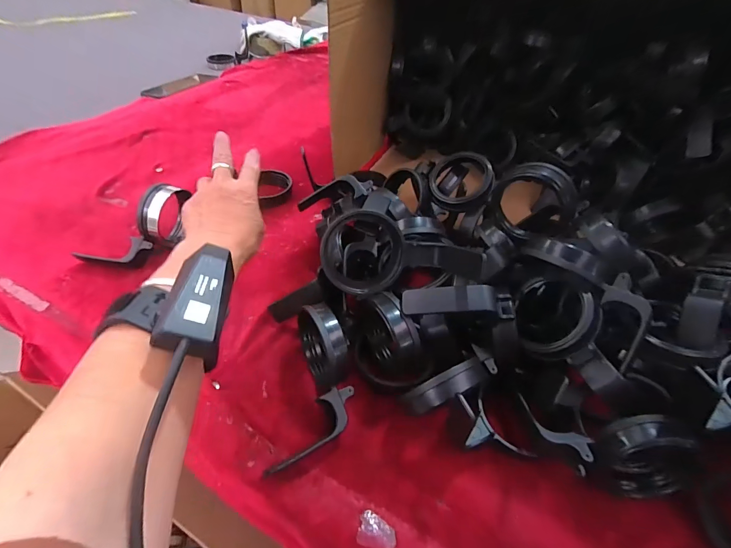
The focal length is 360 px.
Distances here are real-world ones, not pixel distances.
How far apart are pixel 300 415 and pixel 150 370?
0.14 meters

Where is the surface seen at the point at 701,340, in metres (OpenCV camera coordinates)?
(0.259, 0.052, 0.279)

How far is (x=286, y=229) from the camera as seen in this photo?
47.4cm

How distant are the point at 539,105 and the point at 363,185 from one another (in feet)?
0.94

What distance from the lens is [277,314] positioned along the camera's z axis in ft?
1.19

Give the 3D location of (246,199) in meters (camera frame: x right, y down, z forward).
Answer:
(-0.113, -0.070, 0.341)

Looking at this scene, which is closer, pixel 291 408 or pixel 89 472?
pixel 89 472

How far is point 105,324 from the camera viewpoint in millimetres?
220

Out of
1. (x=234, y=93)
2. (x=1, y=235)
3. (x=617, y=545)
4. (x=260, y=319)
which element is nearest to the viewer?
(x=617, y=545)

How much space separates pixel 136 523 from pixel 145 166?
54.7 cm

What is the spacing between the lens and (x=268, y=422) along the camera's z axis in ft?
0.97

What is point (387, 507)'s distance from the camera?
0.26m

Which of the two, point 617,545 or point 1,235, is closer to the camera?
point 617,545

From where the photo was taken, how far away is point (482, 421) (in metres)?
0.29

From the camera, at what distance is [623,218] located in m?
0.46

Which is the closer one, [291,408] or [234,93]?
[291,408]

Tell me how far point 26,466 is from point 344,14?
45.2 centimetres

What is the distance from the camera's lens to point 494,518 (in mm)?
256

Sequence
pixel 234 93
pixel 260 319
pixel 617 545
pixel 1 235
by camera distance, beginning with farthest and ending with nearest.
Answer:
pixel 234 93
pixel 1 235
pixel 260 319
pixel 617 545

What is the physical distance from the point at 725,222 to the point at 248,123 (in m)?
0.73

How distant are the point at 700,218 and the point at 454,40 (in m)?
0.38

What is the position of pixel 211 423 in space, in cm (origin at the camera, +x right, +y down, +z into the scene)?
(-12.7, 12.3, 29.7)

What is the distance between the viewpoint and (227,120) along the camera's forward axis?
2.281 feet
